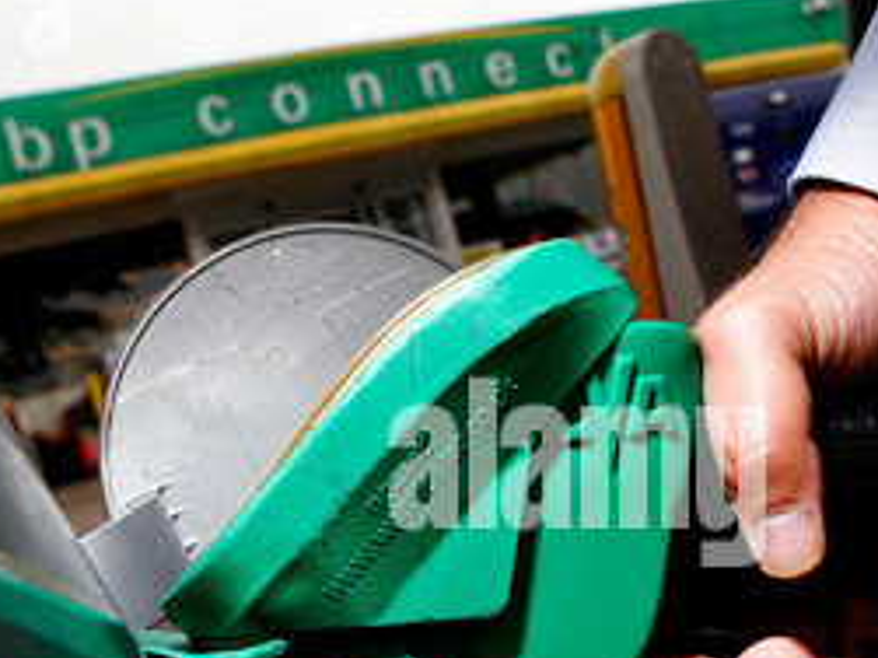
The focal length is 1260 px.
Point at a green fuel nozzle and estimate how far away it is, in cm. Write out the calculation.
Position in the image: (480, 502)
Endpoints: (229, 642), (655, 327)
Apparent size = √((655 − 229)² + (642 − 327)²) = 530 px
Actual size ≈ 15.0 cm
Depth = focal length × actual size ÷ apparent size = 1260 × 15.0 ÷ 530 = 35.7 cm
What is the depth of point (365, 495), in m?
0.337
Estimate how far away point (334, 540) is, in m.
0.336
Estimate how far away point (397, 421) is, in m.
0.335
